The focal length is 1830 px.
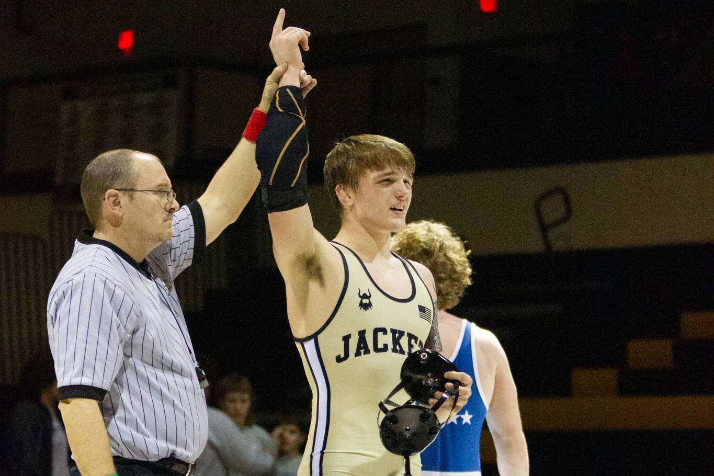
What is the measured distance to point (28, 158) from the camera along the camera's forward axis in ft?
41.7

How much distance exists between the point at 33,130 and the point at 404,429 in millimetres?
9231

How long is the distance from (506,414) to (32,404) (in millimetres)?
5282

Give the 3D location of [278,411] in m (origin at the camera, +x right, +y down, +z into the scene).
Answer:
(-0.48, 1.05, 11.11)

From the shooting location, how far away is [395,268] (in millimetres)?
4570

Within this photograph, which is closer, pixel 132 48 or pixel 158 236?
pixel 158 236

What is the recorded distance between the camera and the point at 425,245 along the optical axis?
5820mm

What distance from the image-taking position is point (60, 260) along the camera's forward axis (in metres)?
12.5

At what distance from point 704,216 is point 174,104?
152 inches

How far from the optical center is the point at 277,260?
167 inches

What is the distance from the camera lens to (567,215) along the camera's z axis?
1072 centimetres

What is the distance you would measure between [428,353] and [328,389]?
0.32 meters

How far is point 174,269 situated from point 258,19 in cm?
736

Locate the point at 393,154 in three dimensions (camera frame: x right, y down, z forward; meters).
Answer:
(0.09, -0.20, 4.46)

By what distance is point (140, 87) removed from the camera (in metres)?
12.4

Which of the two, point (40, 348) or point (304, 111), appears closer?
point (304, 111)

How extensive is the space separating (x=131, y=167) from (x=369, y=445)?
84 centimetres

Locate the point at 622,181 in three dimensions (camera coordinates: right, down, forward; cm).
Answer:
(153, -32, 1055)

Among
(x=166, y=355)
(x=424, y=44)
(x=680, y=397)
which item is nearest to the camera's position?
(x=166, y=355)

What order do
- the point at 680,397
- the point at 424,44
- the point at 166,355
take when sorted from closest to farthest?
the point at 166,355 < the point at 680,397 < the point at 424,44

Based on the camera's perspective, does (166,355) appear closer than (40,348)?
Yes

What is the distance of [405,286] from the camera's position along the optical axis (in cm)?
448

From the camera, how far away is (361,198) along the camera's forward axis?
4.45 meters
